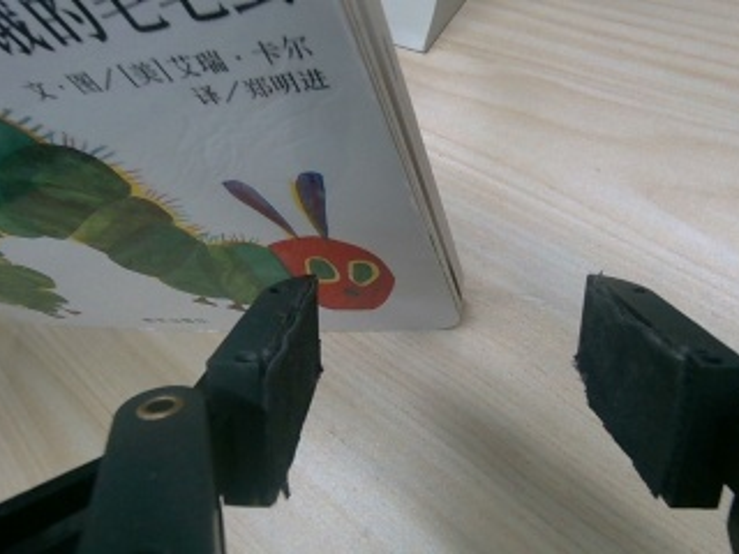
distance from camera to the point at x=273, y=72	7.9 cm
the point at x=488, y=407 depth from viewpoint	14.3 cm
distant one of the point at x=49, y=347, the point at x=345, y=190	The point at x=49, y=347
depth to the point at x=592, y=485	12.8 cm
nearest pick (the point at x=292, y=47, the point at x=172, y=245)	The point at x=292, y=47
distance between the point at x=592, y=485 and the point at x=172, y=245	12.6 cm
